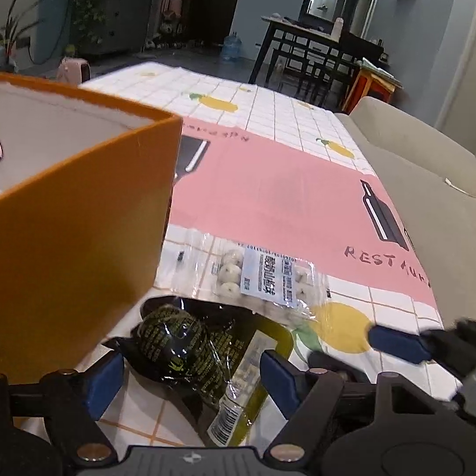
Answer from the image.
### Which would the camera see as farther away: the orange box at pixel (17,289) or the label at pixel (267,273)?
The label is the farther one.

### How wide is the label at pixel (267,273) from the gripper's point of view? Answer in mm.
I'd say 38 mm.

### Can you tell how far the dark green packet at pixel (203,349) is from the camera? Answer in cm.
14.4 cm.

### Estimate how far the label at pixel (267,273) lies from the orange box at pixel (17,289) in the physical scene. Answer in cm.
I'd say 16.7 cm.

